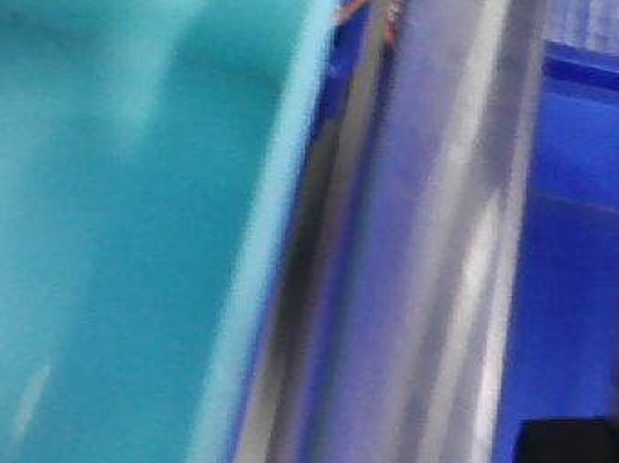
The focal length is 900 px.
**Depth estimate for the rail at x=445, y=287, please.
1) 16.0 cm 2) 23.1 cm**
2) 23.1 cm

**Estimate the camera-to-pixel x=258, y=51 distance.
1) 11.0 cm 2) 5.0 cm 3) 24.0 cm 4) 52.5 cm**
3) 24.0 cm

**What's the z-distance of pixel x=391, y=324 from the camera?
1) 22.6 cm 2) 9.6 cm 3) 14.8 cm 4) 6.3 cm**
1) 22.6 cm

